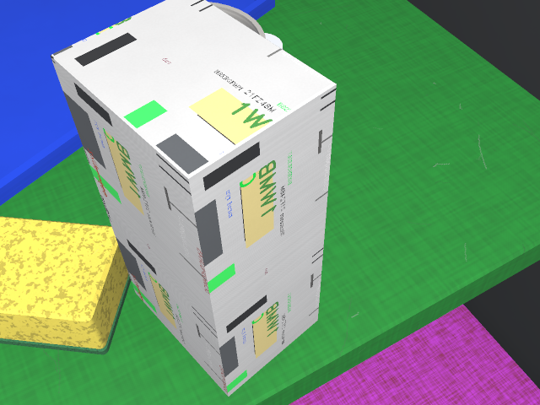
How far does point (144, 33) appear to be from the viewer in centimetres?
24.3

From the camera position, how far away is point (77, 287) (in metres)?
0.325

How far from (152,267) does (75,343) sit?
77 millimetres

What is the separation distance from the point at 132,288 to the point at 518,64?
0.554 metres

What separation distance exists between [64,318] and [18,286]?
3.4 cm

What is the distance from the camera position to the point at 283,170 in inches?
9.07

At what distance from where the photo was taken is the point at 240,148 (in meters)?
0.203

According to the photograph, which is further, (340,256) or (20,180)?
(20,180)

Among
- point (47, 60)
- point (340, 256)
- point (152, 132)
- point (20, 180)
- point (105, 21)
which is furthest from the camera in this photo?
point (105, 21)

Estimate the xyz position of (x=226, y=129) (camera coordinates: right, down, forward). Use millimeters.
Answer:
(-15, -25, 206)

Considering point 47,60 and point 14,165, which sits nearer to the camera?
point 14,165

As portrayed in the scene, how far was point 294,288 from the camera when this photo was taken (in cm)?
30.3

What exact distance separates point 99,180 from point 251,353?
116 millimetres

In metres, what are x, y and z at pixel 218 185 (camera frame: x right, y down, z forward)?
(-0.017, -0.006, 0.207)

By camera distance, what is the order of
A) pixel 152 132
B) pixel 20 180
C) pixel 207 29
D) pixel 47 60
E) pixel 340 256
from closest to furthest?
pixel 152 132 → pixel 207 29 → pixel 340 256 → pixel 20 180 → pixel 47 60

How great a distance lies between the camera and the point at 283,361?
0.339 metres

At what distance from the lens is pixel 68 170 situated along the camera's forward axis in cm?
43.6

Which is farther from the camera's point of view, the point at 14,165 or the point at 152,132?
the point at 14,165

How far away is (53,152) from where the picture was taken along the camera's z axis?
43.2 cm

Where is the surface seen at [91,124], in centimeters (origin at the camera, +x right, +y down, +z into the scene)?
(-7.1, -3.1, 24.4)

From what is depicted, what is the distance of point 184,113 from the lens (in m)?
0.212

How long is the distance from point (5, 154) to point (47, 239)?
130mm

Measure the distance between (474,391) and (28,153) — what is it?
30.50 inches
